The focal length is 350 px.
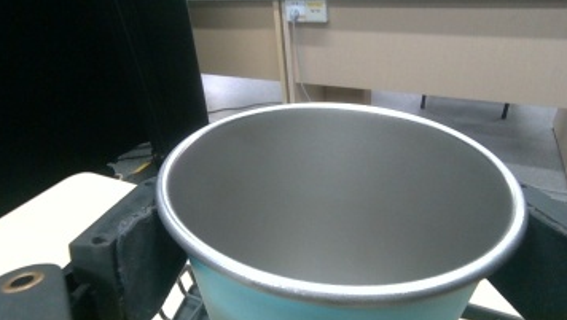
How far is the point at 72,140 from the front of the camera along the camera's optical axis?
1.22 meters

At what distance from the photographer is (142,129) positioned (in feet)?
4.93

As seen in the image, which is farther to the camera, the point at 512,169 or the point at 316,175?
the point at 512,169

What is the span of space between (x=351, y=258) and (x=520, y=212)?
0.08m

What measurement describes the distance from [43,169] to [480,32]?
150.7 cm

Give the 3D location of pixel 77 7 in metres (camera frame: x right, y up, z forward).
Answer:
(-0.670, 0.498, 1.151)

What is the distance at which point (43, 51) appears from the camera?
1.09 m

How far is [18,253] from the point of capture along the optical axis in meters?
0.36

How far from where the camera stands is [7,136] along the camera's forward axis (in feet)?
3.39

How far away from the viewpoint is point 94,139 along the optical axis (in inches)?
51.34

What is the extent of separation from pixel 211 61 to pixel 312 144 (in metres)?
1.63

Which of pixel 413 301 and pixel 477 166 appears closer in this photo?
pixel 413 301

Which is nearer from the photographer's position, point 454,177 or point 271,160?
point 454,177

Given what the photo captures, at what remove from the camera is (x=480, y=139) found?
5.253 ft

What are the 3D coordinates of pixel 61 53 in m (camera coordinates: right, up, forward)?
(-0.713, 0.343, 1.138)

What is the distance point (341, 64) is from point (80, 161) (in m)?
1.05

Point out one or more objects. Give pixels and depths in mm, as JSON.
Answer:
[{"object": "cup", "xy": [341, 238], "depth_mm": 142}]

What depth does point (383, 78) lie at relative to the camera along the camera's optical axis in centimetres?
134.6
